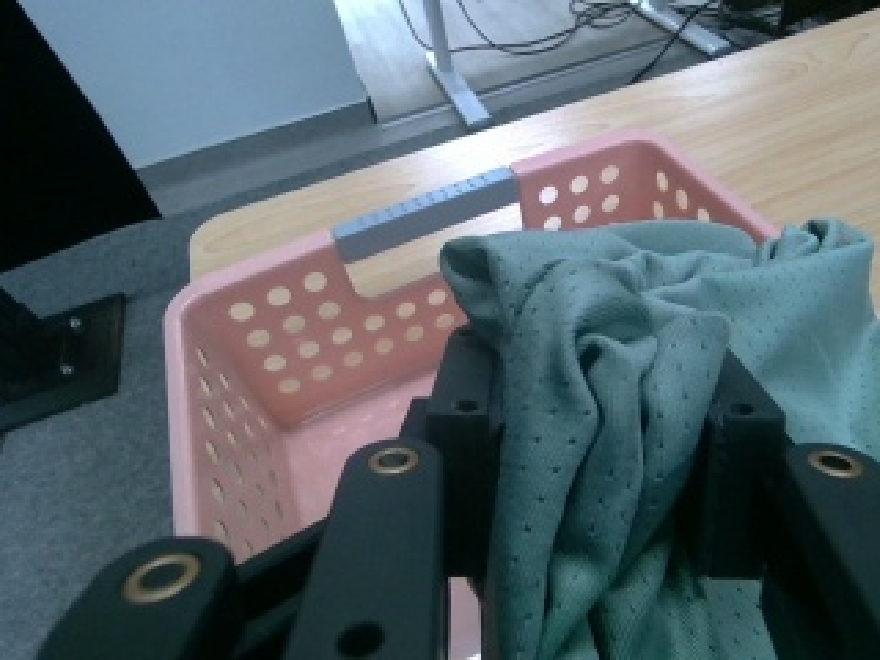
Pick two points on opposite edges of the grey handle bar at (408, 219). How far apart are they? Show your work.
Actual size: about 7.6 cm
Edges: (339, 245), (515, 180)
Size in pixels = sqrt((515 - 339)^2 + (245 - 180)^2) = 188 px
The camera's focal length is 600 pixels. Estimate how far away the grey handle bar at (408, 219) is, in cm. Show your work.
Depth = focal length * actual size / size in pixels = 600 * 7.6 / 188 = 24.3 cm
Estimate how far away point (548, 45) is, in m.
1.965
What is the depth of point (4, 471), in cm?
103.7
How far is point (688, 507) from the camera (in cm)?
8.3
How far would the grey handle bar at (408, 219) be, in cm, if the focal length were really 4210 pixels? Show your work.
Depth = focal length * actual size / size in pixels = 4210 * 7.6 / 188 = 170.2 cm
